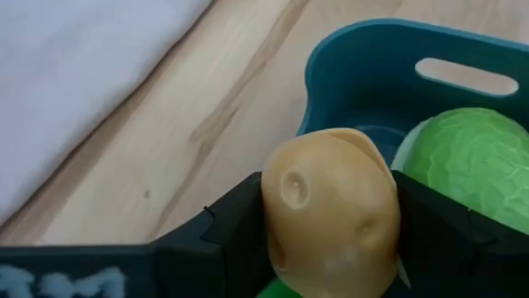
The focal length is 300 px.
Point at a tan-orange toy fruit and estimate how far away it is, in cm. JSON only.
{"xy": [327, 185], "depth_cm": 7.7}
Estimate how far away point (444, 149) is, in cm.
9.7
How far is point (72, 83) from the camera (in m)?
0.15
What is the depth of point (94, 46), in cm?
15.3
